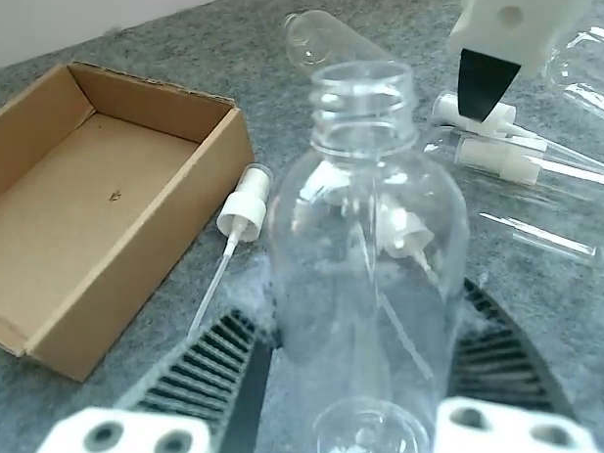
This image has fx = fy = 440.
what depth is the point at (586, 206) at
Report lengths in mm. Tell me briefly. About 215 millimetres.
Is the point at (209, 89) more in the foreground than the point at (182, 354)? no
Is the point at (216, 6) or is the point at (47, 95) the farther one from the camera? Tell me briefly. The point at (216, 6), I'd say.
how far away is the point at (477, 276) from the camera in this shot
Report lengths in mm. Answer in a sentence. The point at (477, 276) sits about 203 millimetres away.
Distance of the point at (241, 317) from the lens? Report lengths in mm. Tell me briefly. 111 millimetres from the camera.
